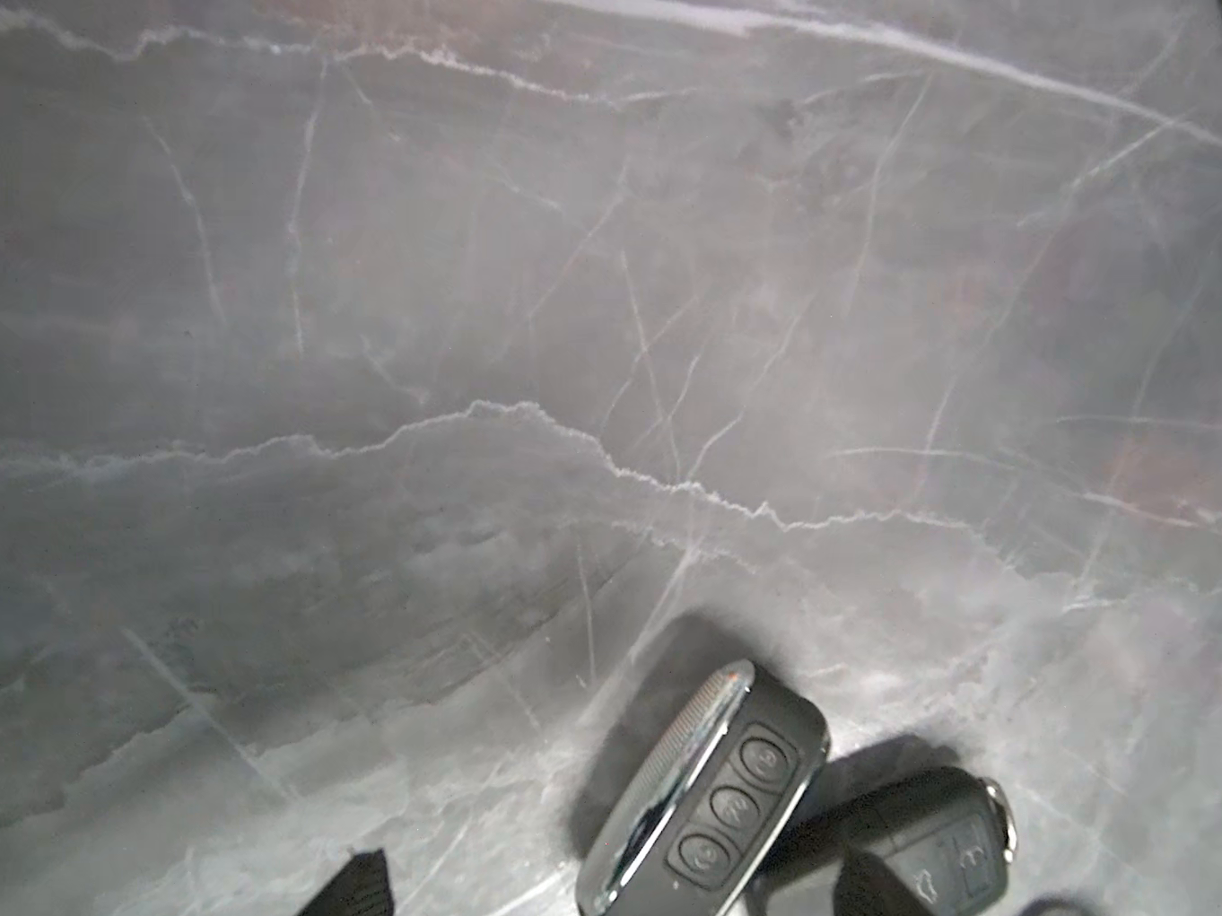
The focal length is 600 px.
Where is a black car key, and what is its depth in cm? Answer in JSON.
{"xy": [698, 816], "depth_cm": 13.7}
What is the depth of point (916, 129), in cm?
15.6
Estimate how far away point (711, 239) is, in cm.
14.9
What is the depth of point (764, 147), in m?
0.150
